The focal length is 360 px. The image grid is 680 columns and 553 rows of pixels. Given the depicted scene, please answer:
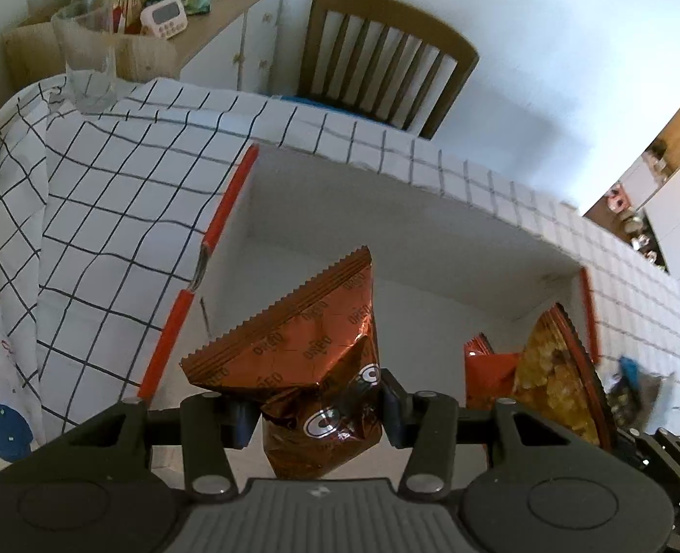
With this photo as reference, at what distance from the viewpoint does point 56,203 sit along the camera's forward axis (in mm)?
272

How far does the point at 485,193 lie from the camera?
1.381 ft

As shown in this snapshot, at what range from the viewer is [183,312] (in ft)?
0.524

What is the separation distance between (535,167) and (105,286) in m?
1.286

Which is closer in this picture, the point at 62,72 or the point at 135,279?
the point at 135,279

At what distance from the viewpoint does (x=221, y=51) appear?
0.514m

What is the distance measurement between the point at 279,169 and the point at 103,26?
1.071 ft

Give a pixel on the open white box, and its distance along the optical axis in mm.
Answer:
(400, 238), 273 mm

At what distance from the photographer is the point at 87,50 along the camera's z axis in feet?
0.963

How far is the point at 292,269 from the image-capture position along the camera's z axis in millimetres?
299

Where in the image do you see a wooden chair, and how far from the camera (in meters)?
(385, 59), 0.863 meters

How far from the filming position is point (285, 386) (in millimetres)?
96

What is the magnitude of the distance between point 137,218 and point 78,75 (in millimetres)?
242

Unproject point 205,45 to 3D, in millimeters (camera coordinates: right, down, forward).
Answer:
(-196, -351, 441)

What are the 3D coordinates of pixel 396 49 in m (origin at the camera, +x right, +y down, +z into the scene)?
(0.159, -0.608, 0.830)

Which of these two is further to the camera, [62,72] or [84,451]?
[62,72]

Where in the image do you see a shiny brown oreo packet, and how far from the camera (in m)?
(308,350), 0.102 m

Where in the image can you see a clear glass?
(87, 53)

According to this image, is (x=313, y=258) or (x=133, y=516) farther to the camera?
(x=313, y=258)

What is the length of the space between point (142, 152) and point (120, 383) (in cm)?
23.8

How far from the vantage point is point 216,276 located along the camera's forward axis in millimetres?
211
